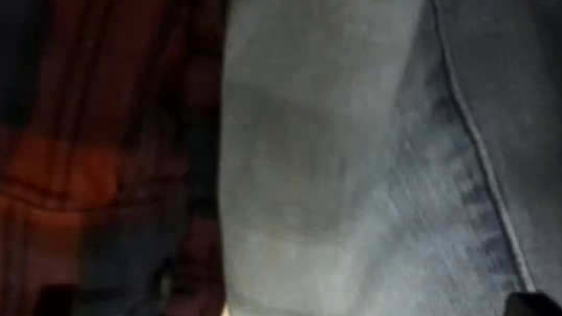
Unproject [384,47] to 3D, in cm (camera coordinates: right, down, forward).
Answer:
(2.0, -2.2, 16.6)

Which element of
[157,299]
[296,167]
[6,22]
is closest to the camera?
[296,167]

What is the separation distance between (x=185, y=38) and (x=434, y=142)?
73 mm

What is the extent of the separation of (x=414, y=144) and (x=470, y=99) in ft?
0.06

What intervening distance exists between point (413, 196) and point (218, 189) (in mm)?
55

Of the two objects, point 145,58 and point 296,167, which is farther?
point 145,58

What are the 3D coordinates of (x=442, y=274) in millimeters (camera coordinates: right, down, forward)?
(47, 35, 238)

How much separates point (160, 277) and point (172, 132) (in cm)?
4.5

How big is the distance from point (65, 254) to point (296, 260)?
0.07 meters

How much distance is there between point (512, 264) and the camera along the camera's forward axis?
0.23 metres

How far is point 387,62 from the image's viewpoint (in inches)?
6.57

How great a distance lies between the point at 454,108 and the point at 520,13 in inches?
1.11

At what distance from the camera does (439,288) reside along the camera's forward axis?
23.9 centimetres

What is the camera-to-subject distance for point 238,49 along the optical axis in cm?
20.0

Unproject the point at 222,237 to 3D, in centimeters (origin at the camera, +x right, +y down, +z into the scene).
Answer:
(-1.7, 2.3, 21.9)

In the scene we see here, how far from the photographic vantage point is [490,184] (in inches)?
8.89

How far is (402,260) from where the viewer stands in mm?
233

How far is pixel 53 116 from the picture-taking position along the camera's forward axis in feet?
0.68

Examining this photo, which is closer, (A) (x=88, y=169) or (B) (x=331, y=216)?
(B) (x=331, y=216)

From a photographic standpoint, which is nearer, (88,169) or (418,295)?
(88,169)

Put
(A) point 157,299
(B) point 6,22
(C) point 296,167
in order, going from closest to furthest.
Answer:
(C) point 296,167
(B) point 6,22
(A) point 157,299

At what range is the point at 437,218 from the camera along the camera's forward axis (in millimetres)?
228

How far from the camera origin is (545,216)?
227 millimetres
